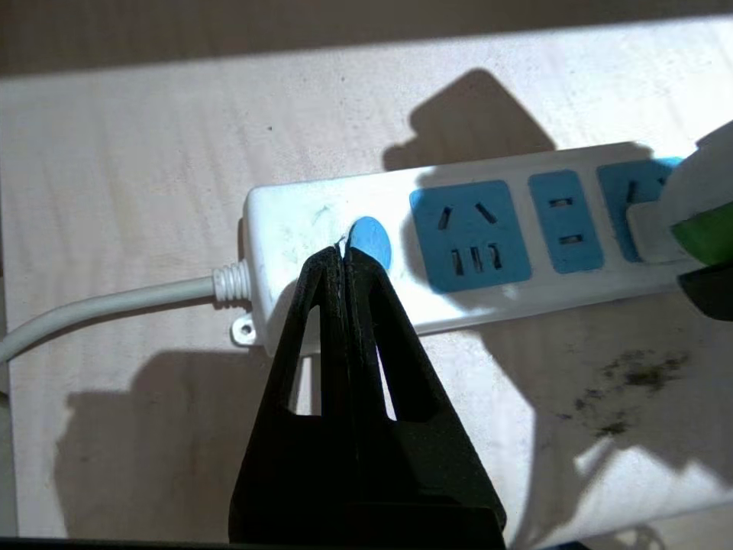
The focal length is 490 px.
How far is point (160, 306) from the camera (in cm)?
18.6
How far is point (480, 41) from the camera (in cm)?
23.2
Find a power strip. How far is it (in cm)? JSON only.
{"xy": [508, 228], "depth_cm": 17.3}
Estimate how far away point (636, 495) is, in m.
0.186
